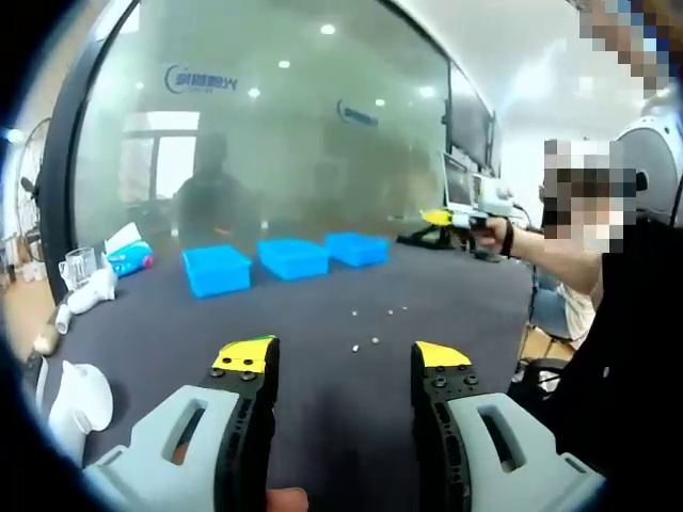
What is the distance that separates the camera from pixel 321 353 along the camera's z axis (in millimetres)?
235

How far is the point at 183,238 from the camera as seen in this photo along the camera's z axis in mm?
516

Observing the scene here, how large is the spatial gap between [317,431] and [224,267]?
30.4cm

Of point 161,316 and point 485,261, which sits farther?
point 485,261

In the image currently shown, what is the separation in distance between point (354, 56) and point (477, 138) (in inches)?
27.82

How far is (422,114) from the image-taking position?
112.9cm

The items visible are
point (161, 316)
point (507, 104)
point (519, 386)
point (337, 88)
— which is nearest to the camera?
point (161, 316)

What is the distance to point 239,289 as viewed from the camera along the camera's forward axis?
14.83 inches

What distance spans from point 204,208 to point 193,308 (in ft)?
1.22

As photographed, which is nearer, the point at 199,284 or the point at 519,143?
the point at 199,284

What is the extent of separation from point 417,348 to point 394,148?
1079mm

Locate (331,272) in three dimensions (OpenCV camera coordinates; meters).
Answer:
(-0.038, 0.057, 0.511)

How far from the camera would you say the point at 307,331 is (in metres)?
0.28

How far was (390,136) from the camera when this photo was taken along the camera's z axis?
981mm

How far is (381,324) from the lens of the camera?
0.30m

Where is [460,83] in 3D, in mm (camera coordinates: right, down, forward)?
(474, -691, 681)

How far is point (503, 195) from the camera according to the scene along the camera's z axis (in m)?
0.34
